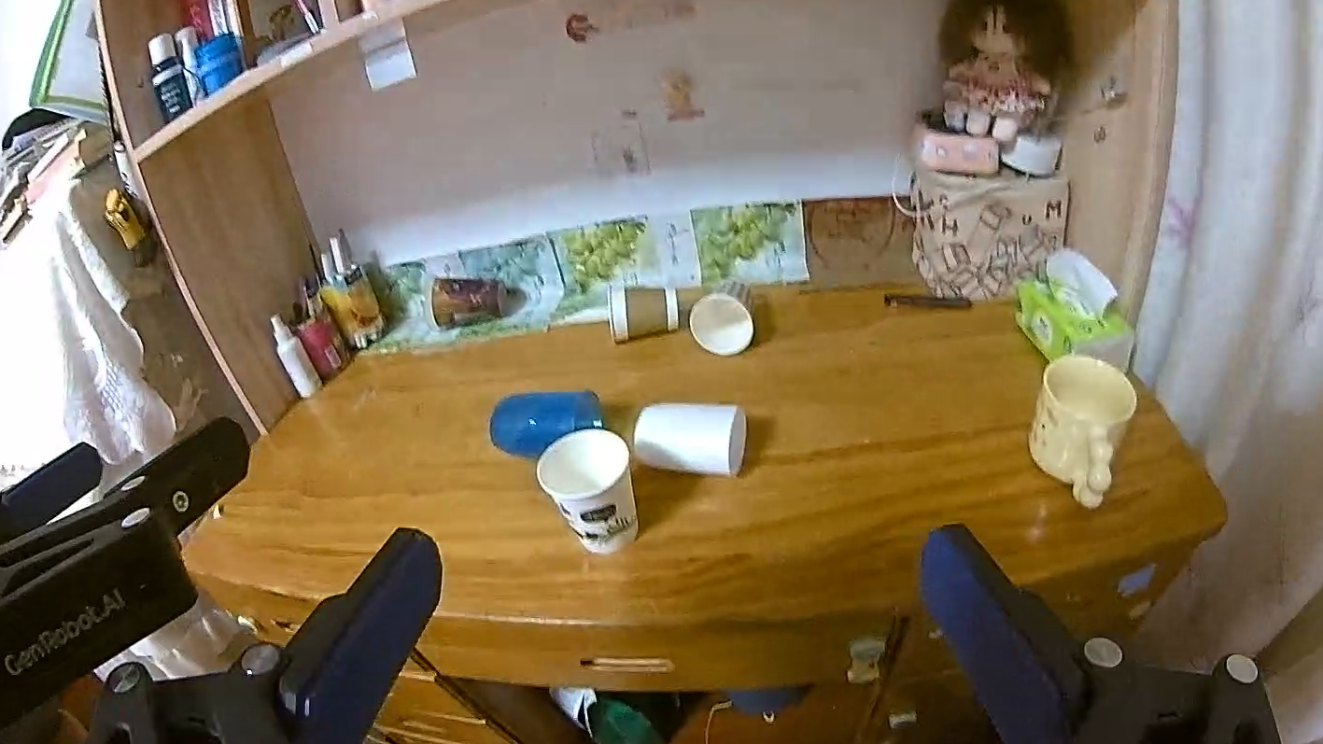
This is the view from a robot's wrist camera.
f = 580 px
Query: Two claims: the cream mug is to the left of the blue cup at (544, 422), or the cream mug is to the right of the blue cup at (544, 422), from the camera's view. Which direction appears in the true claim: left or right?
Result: right
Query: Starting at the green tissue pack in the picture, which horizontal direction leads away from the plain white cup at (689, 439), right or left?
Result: right
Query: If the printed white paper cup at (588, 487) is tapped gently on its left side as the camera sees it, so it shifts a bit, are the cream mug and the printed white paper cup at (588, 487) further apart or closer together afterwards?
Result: closer together
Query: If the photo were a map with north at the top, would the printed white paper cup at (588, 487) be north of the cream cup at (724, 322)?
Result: no
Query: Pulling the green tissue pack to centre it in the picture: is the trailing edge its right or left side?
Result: right
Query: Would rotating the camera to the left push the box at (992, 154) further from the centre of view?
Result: yes
